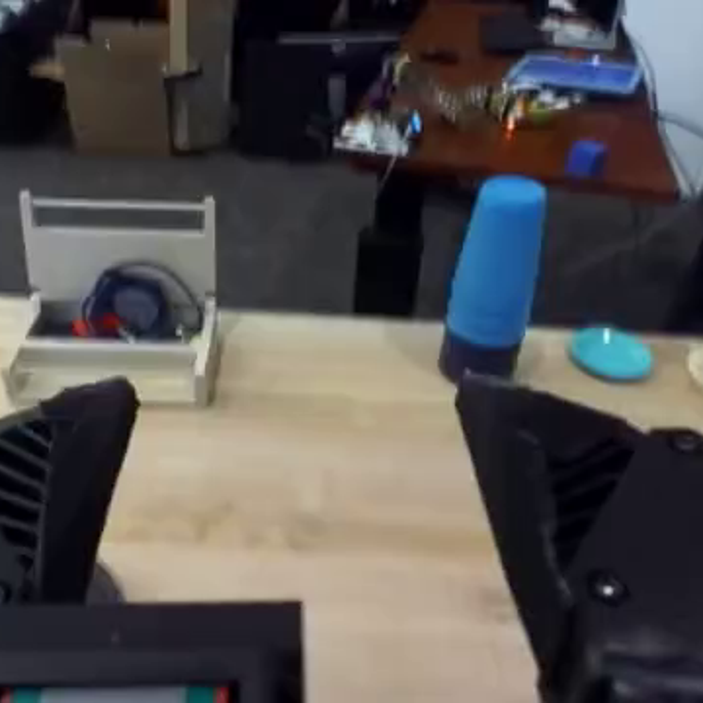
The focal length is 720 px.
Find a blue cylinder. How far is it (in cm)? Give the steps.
Pixel: (498, 264)
Opposite edges: (455, 273), (534, 287)
Size in pixels = √((534 − 455)² + (287 − 273)²) = 80 px
Actual size ≈ 6.9 cm
Depth = focal length × actual size ÷ size in pixels = 720 × 6.9 ÷ 80 = 62.1 cm
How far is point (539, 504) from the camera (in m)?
0.133
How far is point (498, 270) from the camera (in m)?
0.613
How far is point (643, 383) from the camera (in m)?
0.703
